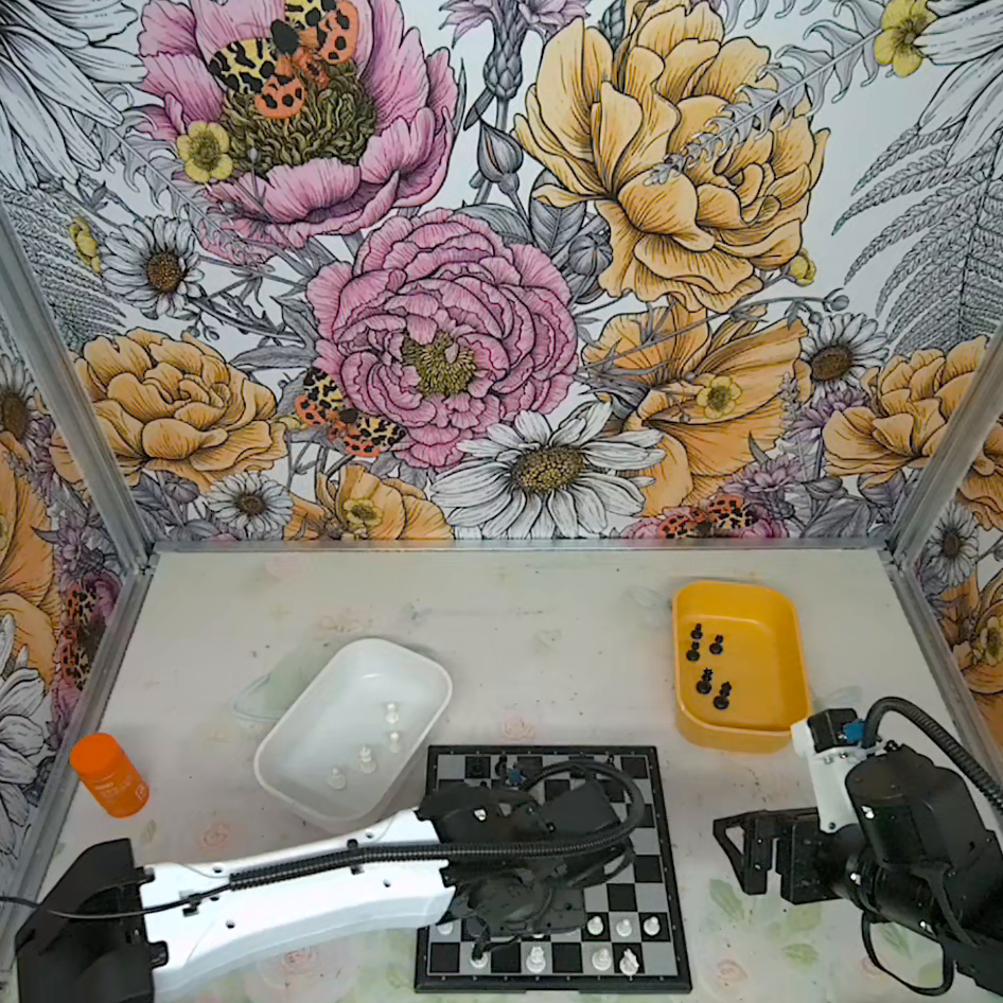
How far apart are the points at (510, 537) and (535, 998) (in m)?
0.697
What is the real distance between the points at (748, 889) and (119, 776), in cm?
67.5
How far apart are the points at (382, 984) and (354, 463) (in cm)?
70.1
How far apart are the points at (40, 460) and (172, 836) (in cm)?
50.6
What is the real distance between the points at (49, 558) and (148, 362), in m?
0.287
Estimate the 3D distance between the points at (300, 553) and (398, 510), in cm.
17.1
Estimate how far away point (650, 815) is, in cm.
93.9
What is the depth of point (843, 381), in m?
1.082
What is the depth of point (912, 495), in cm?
122.5
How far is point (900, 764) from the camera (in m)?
0.538
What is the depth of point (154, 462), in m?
1.175
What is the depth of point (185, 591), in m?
1.208
